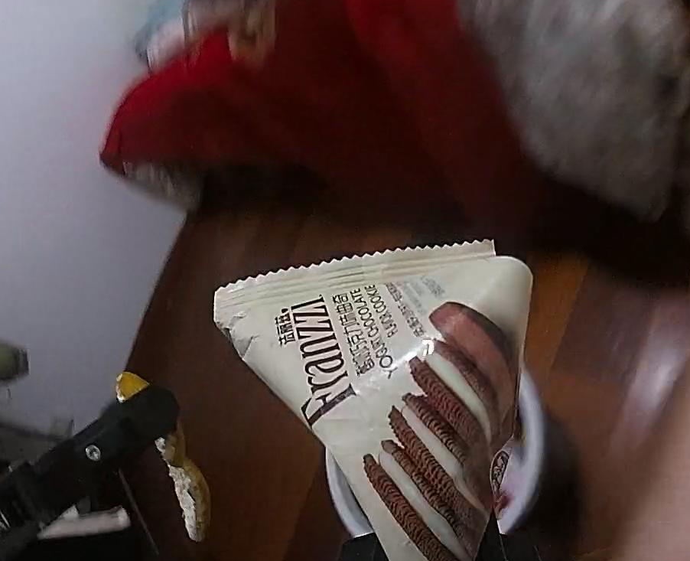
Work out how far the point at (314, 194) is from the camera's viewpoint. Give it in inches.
The depth is 48.8 in.

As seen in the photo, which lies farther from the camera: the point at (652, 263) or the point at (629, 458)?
The point at (652, 263) is the more distant one.

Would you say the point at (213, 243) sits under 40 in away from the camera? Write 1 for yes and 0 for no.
0

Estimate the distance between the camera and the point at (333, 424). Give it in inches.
Somewhere near 3.2 in.

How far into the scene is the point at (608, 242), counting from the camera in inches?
Looks like 25.8 in.

